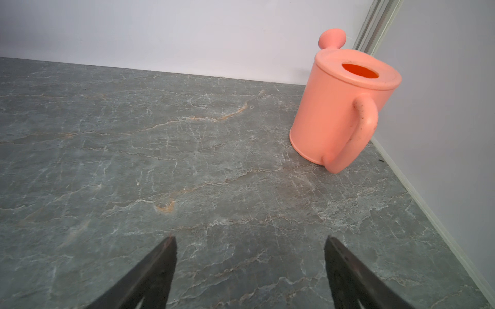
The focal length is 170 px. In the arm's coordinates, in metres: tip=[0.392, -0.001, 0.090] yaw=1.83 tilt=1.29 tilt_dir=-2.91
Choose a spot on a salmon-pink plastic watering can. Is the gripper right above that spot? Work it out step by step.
Salmon-pink plastic watering can: at (353, 83)
Where the gripper would land: (242, 284)
Offset right in the picture ≈ 0.101 m
Offset up in the picture ≈ 0.136 m
Picture right, in the arm's axes = (cos(yaw), sin(yaw)) = (cos(1.83), sin(1.83)) = (-0.256, 0.967)
Picture up, in the arm's axes = (-sin(yaw), cos(yaw)) = (-0.967, -0.256)
Move = offset right * picture right + offset up * picture up = 0.101 * (-0.256, 0.967) + 0.136 * (-0.967, -0.256) = (-0.157, 0.063) m
Target = tip + move = (0.392, -0.001) + (-0.157, 0.063) = (0.235, 0.062) m
Length of the move = sqrt((-0.157)^2 + 0.063^2) = 0.169 m
Lined up (within 0.02 m)? 0.169 >= 0.02, so no
